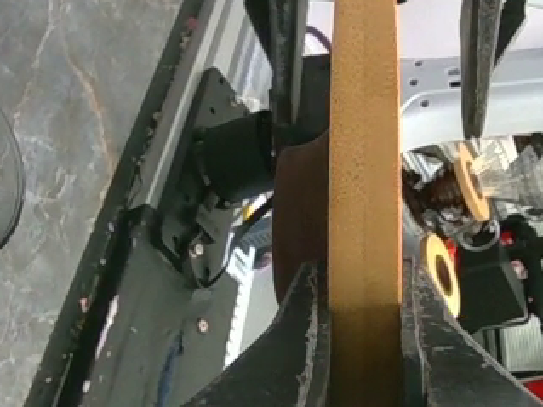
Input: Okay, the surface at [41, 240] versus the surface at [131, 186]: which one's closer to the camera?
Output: the surface at [41, 240]
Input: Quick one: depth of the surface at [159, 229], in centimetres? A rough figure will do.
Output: approx. 52 cm
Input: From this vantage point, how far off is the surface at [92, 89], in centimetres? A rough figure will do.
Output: approx. 52 cm
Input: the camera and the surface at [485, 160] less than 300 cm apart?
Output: yep
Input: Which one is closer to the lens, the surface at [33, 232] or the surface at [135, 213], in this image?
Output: the surface at [33, 232]
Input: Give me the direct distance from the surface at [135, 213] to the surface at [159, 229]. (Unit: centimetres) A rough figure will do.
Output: approx. 2 cm
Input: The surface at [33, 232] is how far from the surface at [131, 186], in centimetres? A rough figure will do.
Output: approx. 10 cm
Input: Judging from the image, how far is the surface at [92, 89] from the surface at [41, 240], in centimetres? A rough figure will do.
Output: approx. 12 cm
